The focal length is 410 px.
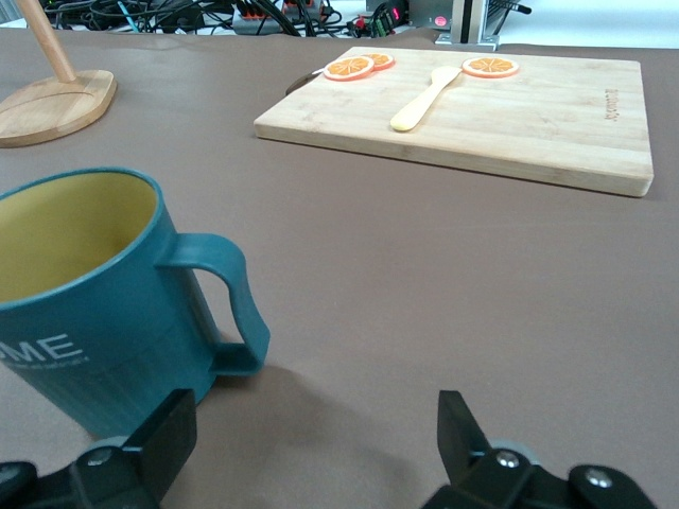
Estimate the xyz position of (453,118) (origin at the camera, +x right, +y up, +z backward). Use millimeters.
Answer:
(98, 125, -363)

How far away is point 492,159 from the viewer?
1.032 ft

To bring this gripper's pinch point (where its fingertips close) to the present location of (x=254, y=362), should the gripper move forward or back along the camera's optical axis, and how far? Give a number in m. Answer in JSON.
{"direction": "forward", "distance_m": 0.027}

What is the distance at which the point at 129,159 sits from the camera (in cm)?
39.6

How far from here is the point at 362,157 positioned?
14.14 inches

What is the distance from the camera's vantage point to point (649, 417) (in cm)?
17.6

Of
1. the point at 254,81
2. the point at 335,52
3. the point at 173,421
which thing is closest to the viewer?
the point at 173,421

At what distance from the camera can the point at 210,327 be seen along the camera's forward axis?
0.196 m

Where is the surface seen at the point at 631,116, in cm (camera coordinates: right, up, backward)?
(24.2, 12.0, -34.1)

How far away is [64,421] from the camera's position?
0.653ft

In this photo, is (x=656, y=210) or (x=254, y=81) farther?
(x=254, y=81)

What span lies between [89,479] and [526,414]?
0.545 ft

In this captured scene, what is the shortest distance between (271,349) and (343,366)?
0.040m

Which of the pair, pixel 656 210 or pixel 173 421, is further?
pixel 656 210

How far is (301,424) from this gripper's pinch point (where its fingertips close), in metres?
0.028

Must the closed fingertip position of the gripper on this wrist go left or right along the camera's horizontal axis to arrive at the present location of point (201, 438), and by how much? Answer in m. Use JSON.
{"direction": "left", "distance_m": 0.054}

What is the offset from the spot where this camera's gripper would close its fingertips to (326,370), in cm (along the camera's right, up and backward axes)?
(0.2, 0.6, -4.2)

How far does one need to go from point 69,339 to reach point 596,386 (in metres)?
0.217

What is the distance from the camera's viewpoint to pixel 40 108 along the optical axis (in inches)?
19.39

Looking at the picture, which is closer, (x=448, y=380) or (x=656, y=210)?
(x=448, y=380)

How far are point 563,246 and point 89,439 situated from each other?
282mm

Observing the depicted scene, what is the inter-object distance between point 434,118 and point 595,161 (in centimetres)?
13.5

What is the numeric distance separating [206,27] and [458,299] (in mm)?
805

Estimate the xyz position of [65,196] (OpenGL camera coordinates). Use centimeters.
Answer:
(-12.3, 2.8, -18.1)

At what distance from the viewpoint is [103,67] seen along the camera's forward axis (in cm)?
63.6

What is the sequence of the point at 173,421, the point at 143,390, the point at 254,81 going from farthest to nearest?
the point at 254,81 > the point at 143,390 > the point at 173,421

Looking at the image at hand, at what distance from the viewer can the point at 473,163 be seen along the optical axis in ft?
1.062
